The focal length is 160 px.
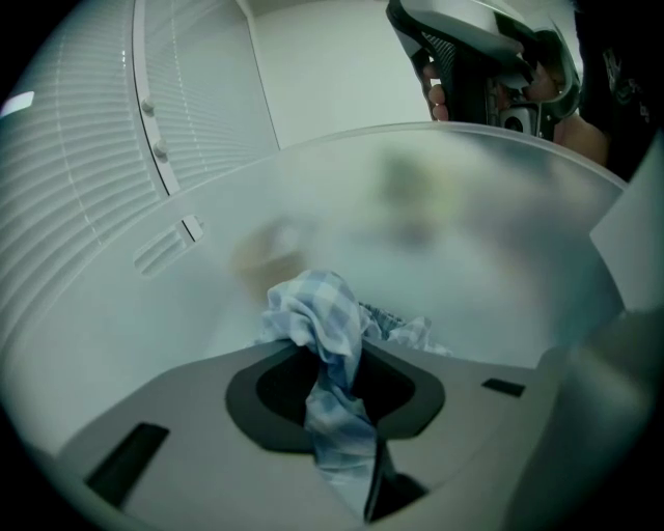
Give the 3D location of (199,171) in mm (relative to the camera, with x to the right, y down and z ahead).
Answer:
(-346, -239, 298)

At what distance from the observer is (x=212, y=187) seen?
35.1 cm

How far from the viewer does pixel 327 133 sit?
3.344 feet

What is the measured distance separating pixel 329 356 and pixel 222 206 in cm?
51.0

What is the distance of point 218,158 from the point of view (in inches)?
14.64

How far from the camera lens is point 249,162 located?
0.580 meters

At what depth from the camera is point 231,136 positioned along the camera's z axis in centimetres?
43.5

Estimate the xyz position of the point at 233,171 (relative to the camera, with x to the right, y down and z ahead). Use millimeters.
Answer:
(-355, -331, 461)

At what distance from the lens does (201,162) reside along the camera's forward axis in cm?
30.3

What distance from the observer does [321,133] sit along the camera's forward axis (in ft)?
3.312

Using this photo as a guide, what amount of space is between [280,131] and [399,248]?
49.07 inches

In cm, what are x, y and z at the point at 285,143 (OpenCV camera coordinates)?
(-35.7, -91.5, 99.6)

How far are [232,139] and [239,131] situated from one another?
89mm

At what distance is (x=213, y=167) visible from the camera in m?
0.351

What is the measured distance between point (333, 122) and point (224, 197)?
111.5 cm

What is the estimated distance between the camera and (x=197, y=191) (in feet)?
0.973

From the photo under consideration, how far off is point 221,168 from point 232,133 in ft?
0.706
